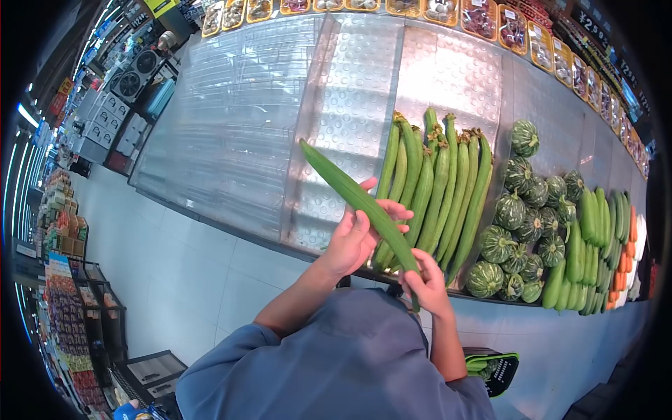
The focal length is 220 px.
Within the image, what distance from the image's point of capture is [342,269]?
0.328m

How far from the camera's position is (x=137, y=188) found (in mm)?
1012

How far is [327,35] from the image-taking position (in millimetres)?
509

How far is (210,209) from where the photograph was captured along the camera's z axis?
0.772m

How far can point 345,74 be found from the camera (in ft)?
1.781

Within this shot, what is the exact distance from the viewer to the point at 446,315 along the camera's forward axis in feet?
1.135

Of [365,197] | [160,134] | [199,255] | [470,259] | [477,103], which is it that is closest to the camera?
[365,197]

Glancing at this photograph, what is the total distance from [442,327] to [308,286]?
0.931 feet

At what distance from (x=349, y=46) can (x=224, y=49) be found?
50.7 centimetres

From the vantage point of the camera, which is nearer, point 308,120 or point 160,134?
point 308,120

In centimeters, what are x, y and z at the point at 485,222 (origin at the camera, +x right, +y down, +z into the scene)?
(44.0, 4.0, 51.8)

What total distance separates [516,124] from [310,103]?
594 mm

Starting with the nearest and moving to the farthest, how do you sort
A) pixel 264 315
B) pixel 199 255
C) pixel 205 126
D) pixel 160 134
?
1. pixel 264 315
2. pixel 205 126
3. pixel 160 134
4. pixel 199 255

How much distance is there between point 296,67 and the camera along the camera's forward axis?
564mm

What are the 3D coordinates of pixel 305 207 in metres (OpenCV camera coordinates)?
(-0.094, -0.005, 0.677)

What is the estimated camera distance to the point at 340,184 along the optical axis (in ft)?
0.913

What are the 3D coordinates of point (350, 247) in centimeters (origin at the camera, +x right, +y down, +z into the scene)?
(2.3, 5.6, 31.3)

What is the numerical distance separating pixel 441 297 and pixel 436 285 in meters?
0.029

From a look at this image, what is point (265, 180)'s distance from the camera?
0.671 meters

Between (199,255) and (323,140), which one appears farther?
(199,255)

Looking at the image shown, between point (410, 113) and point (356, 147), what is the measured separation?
0.185 meters

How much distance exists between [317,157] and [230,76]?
65.9 centimetres

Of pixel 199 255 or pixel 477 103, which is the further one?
pixel 199 255
